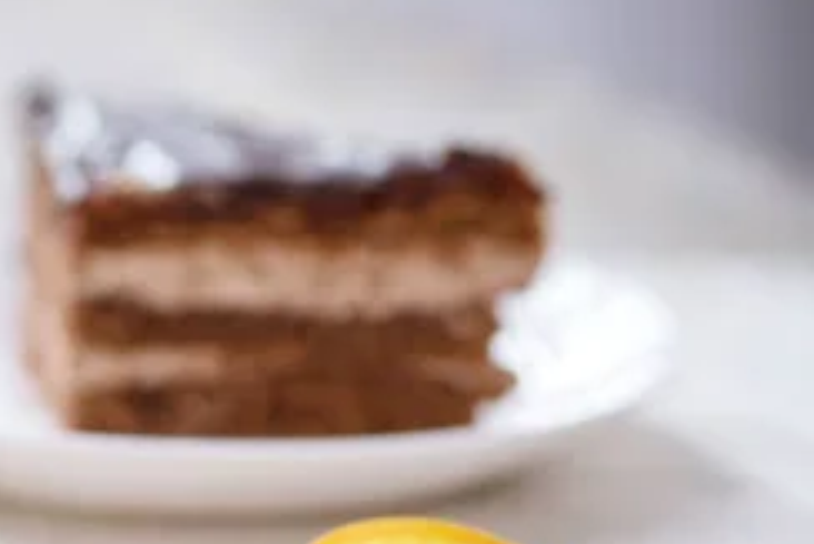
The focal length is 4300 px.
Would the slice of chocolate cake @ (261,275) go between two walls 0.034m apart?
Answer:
no
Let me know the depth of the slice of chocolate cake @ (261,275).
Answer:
86.9cm
